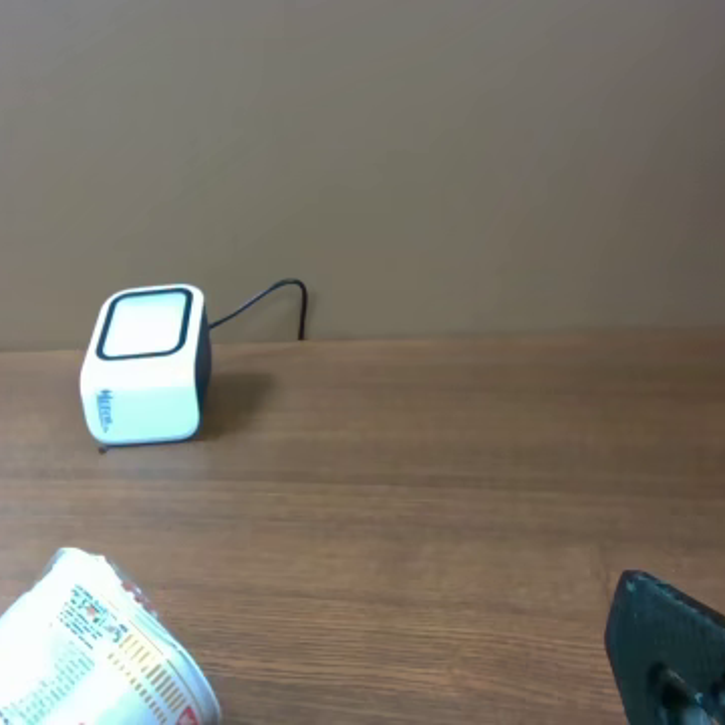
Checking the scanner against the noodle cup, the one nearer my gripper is the noodle cup.
